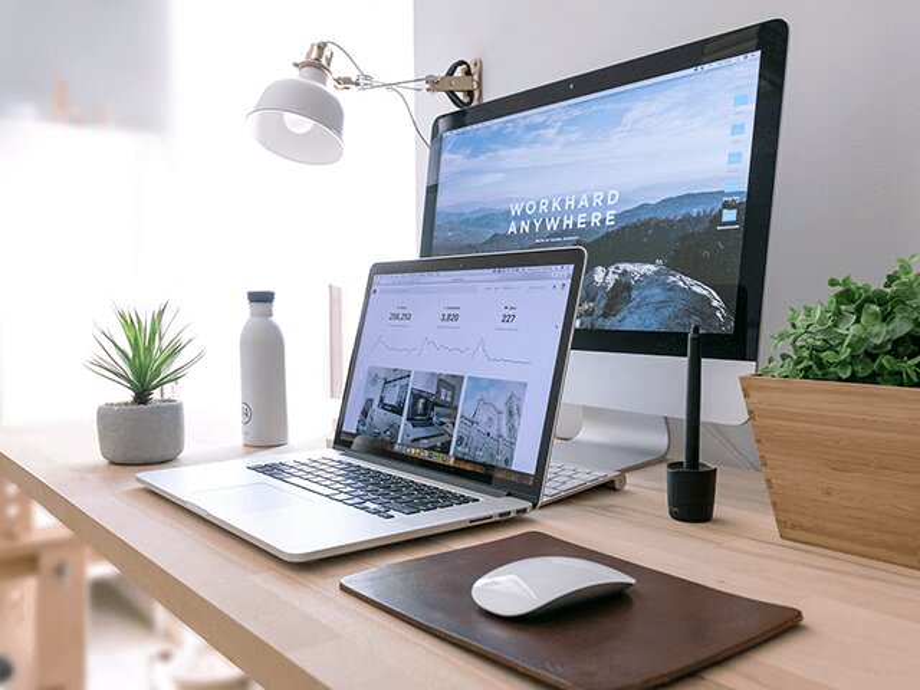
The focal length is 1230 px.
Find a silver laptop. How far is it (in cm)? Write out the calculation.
Location: (417, 411)
Edge pixels: (245, 536), (581, 278)
Apparent size = √((581 − 245)² + (536 − 278)²) = 424 px
Actual size ≈ 42.1 cm
Distance = focal length × actual size / apparent size = 1230 × 42.1 / 424 = 122.1 cm
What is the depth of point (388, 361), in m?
1.35
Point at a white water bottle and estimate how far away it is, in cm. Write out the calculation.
Location: (263, 375)
Edge pixels: (259, 292), (265, 446)
Apparent size = √((265 − 259)² + (446 − 292)²) = 154 px
Actual size ≈ 18.7 cm
Distance = focal length × actual size / apparent size = 1230 × 18.7 / 154 = 149.4 cm
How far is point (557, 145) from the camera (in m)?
1.41
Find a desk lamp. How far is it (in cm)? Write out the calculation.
Location: (319, 109)
Edge pixels: (250, 124), (480, 72)
Apparent size = √((480 − 250)² + (124 − 72)²) = 236 px
Actual size ≈ 32.2 cm
Distance = focal length × actual size / apparent size = 1230 × 32.2 / 236 = 167.8 cm
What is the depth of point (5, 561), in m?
1.87
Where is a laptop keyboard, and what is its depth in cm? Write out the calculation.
Location: (361, 486)
Edge pixels: (252, 466), (476, 500)
Apparent size = √((476 − 252)² + (500 − 466)²) = 227 px
Actual size ≈ 21.9 cm
Distance = focal length × actual size / apparent size = 1230 × 21.9 / 227 = 118.7 cm
